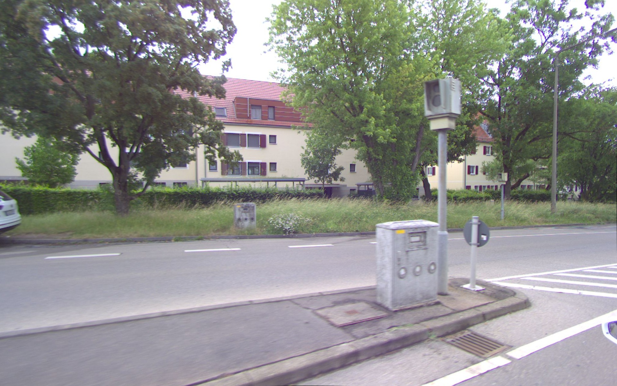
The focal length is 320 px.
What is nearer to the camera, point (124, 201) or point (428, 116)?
point (428, 116)

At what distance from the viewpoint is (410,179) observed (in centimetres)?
1816

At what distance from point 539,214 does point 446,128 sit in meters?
20.9

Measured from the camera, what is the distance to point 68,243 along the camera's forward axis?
376 inches

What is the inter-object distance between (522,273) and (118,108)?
13.0 meters

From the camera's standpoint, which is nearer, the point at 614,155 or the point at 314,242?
the point at 314,242

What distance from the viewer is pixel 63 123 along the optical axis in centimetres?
1078

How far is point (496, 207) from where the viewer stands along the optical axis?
21577mm

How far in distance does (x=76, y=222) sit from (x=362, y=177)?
98.9 feet

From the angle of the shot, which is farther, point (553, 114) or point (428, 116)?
point (553, 114)

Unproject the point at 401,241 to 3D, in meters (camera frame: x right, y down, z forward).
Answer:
(1.11, 0.54, 3.86)

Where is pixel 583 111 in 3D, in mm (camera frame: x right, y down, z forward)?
(21736, -6394, 25195)

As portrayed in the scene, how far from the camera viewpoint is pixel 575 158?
34221 mm

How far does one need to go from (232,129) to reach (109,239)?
77.4 feet

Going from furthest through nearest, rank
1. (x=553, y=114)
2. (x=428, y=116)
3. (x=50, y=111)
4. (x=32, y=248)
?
1. (x=553, y=114)
2. (x=50, y=111)
3. (x=32, y=248)
4. (x=428, y=116)

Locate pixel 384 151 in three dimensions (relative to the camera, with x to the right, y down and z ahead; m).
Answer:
(3.99, -2.24, 17.07)

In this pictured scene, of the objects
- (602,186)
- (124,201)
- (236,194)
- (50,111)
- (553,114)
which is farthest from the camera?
(602,186)

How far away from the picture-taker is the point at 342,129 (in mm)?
19103

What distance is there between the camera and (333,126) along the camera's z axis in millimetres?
16826

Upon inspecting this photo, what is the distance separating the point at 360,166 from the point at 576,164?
2251cm

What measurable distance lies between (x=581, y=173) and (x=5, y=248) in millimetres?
44159

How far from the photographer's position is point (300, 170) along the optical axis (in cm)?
3484

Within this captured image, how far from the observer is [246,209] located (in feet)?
39.0
